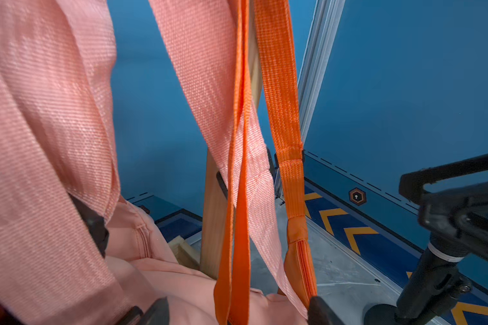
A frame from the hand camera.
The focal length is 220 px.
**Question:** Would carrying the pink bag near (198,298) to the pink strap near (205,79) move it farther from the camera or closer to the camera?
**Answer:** Closer

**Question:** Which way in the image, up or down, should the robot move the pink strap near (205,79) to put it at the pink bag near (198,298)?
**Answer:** Down

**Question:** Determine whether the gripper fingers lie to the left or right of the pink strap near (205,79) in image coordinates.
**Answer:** Right

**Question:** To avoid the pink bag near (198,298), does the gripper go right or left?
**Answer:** Right

